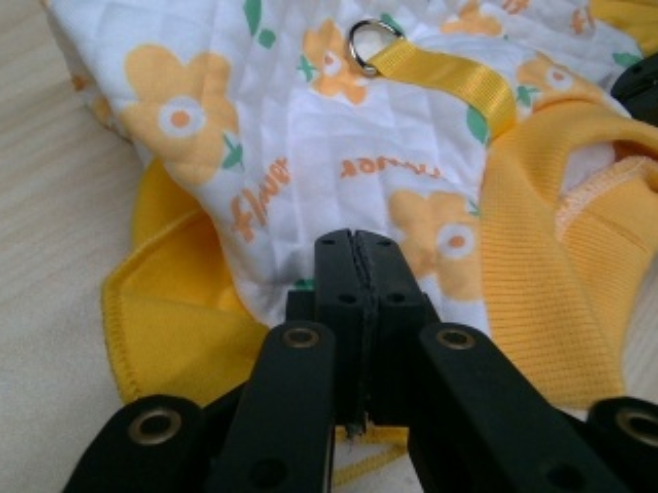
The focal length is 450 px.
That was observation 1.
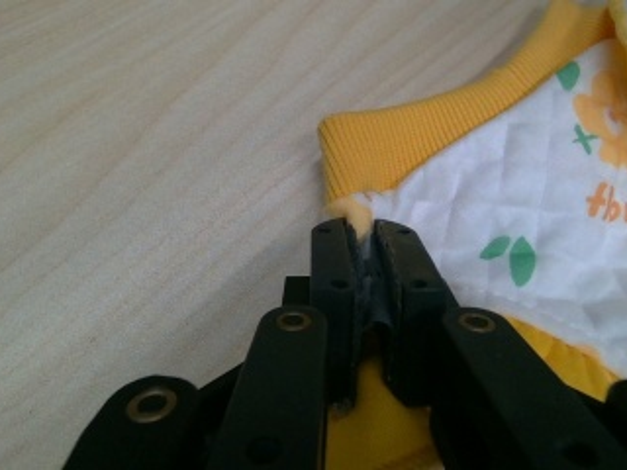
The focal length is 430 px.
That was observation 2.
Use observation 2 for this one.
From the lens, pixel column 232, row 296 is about 11.1cm away.
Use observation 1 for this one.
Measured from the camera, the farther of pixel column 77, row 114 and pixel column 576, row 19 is pixel column 576, row 19.
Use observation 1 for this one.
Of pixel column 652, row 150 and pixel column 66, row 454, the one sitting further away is pixel column 652, row 150.
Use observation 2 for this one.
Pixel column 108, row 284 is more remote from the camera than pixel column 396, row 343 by 3.3cm.
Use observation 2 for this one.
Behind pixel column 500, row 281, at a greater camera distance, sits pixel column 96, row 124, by 3.2cm.
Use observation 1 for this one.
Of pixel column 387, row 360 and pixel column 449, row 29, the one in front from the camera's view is pixel column 387, row 360.
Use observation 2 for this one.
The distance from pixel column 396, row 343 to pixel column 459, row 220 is 3.9cm.
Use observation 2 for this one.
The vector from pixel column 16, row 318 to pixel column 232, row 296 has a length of 5.2cm.
